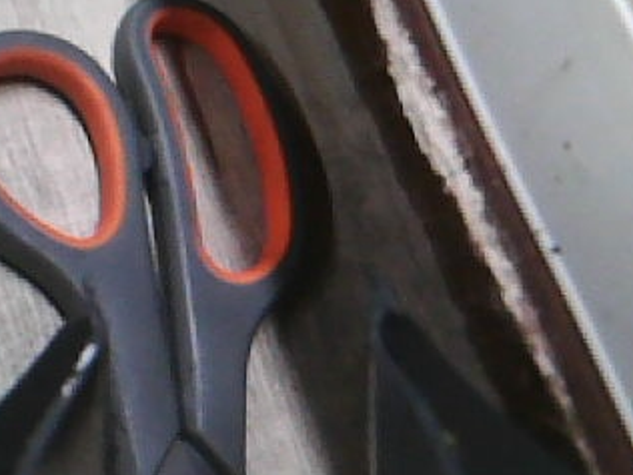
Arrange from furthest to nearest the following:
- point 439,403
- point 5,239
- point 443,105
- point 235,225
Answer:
1. point 235,225
2. point 5,239
3. point 443,105
4. point 439,403

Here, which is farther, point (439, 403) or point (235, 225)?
point (235, 225)

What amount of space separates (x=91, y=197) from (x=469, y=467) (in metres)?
0.13

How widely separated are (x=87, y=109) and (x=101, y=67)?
1.0 centimetres

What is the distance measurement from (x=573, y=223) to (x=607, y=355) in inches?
0.71

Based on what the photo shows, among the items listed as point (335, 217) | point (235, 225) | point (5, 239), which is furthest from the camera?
point (335, 217)

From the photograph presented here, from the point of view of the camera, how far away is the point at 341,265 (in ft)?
0.75

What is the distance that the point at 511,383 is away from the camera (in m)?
0.14

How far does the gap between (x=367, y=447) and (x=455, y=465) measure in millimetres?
130

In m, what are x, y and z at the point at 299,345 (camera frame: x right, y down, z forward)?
(-0.004, 0.023, 0.216)

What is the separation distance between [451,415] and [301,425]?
119 mm

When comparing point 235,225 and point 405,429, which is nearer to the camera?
point 405,429

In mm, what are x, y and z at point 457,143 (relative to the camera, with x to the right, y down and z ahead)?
(20, -14, 142)

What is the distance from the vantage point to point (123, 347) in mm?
184

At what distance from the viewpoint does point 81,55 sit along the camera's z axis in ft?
0.65

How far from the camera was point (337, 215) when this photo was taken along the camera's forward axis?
234mm

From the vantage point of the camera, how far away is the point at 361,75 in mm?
150

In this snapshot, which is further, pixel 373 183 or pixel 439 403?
pixel 373 183

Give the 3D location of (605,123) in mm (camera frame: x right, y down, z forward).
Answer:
(38, -15, 130)

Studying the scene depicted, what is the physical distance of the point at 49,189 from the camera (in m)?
0.20

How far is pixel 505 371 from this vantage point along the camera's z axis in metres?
0.14

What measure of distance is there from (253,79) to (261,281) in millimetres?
47

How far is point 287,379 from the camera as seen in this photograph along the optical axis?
212mm
